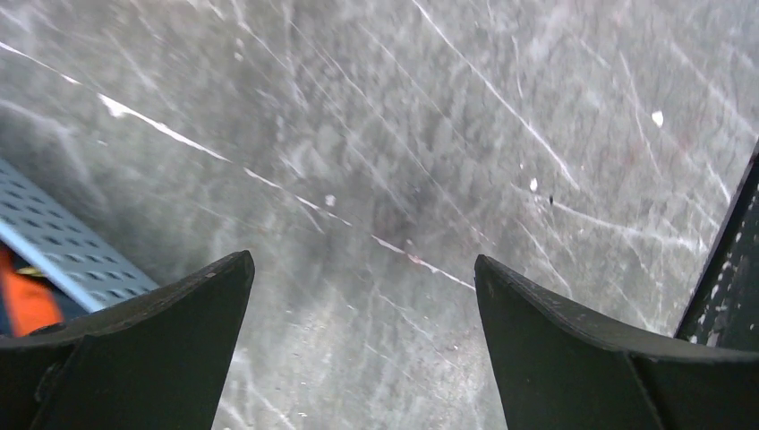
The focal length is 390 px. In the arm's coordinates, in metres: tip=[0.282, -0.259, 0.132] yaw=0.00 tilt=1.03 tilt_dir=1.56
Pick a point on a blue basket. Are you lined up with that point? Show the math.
Blue basket: at (43, 232)
Where the gripper would land if lowered vertically: (366, 267)
Gap right in the picture ~ -0.165 m
Gap up in the picture ~ 0.015 m
Picture right, in the arm's axes = (cos(yaw), sin(yaw)) = (cos(0.00), sin(0.00)) = (1.000, 0.000)
Picture up, in the arm's axes = (-sin(yaw), cos(yaw)) = (0.000, 1.000)
Move = gap right * picture right + gap up * picture up = -0.165 * (1.000, 0.000) + 0.015 * (0.000, 1.000) = (-0.165, 0.015) m
Goal = tip + move = (0.282, -0.259) + (-0.165, 0.015) = (0.117, -0.244) m
Distance to move = sqrt((-0.165)**2 + 0.015**2) = 0.166 m
Lined up (within 0.02 m)? 0.166 >= 0.02, so no
